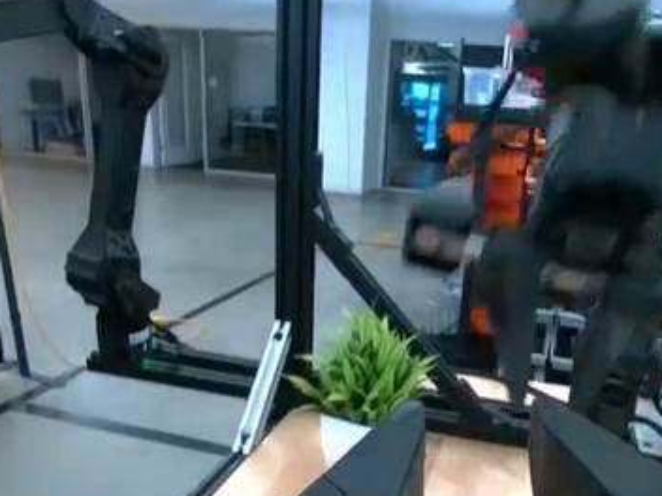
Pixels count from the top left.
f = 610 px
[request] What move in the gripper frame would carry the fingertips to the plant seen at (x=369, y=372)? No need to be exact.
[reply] You'd move 5 cm left, 18 cm down and 39 cm forward.
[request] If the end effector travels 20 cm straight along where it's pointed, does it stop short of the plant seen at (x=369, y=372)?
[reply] yep
